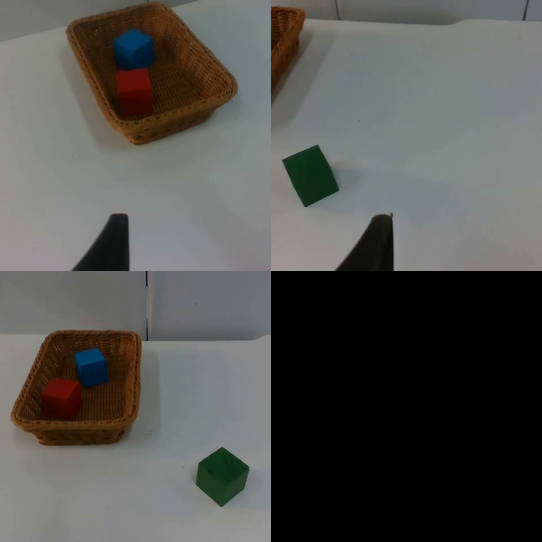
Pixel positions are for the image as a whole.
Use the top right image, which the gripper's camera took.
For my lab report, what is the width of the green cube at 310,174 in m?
0.049

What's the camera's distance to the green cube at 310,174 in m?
0.432

